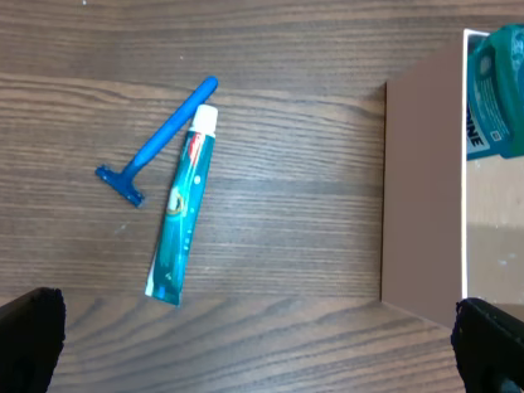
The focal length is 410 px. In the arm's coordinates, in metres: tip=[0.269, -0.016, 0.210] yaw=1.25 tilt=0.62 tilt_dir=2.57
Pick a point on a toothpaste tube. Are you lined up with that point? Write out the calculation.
Toothpaste tube: at (168, 271)
Where the gripper would land if it went straight down: (203, 253)
Offset right in the image ≈ -0.025 m
Offset up in the image ≈ -0.011 m
Image right, in the arm's axes = (cos(yaw), sin(yaw)) = (cos(1.25), sin(1.25)) = (0.315, 0.949)
Image up, in the arm's axes = (-sin(yaw), cos(yaw)) = (-0.949, 0.315)
Move = offset right * image right + offset up * image up = -0.025 * (0.315, 0.949) + (-0.011) * (-0.949, 0.315) = (0.003, -0.027) m
Goal = tip + move = (0.269, -0.016) + (0.003, -0.027) = (0.272, -0.043) m
Length of the move = sqrt(0.003^2 + (-0.027)^2) = 0.027 m
Lined up (within 0.02 m)? 0.027 >= 0.02, so no
